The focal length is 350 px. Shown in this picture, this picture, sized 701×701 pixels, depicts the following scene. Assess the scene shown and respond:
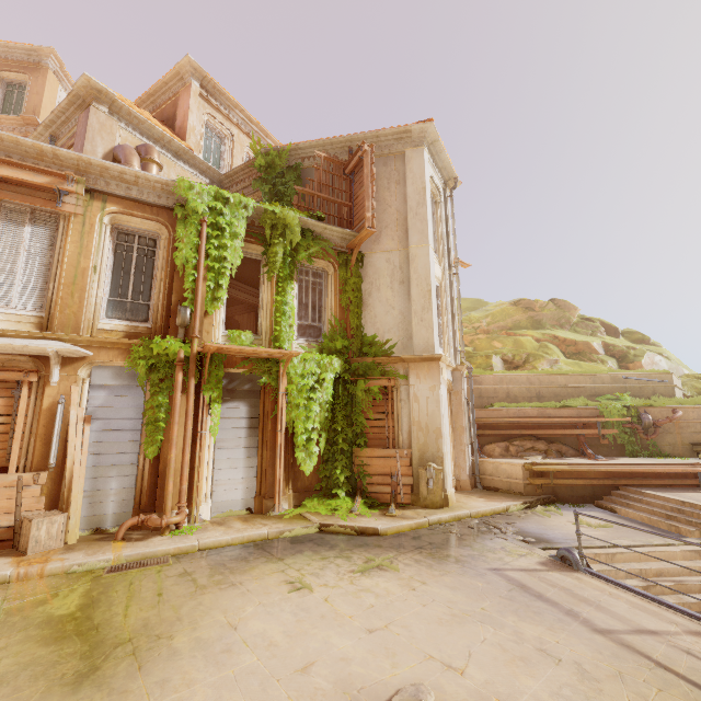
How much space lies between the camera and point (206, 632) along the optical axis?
459 centimetres

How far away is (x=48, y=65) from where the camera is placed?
56.9ft

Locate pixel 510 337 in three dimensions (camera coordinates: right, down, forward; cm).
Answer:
(1140, -89, 2489)

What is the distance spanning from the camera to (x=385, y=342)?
11805 mm

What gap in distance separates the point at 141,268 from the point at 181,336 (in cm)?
243

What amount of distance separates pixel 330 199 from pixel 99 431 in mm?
9885

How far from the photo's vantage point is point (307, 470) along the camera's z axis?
10273 mm

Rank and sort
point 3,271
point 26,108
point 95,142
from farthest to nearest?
point 26,108 → point 95,142 → point 3,271

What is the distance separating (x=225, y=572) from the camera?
21.0ft

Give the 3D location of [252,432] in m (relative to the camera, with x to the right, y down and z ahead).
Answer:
(-2.85, 2.38, 10.20)

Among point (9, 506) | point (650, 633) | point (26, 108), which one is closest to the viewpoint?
point (650, 633)

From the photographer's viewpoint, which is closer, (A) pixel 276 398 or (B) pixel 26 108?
(A) pixel 276 398

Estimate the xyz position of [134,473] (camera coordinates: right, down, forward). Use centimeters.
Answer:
(-535, 305, 867)

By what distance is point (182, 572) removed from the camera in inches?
252

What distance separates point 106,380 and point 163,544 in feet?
13.6

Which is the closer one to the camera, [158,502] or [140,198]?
[158,502]

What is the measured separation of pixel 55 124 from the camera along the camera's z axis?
40.4ft

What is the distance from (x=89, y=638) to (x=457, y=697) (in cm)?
453

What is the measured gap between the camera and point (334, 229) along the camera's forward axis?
469 inches

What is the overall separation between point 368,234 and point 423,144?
14.4 feet

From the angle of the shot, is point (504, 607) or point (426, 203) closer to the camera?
point (504, 607)

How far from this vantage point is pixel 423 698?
3.42 meters

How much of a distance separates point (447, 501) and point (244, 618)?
6.90 meters
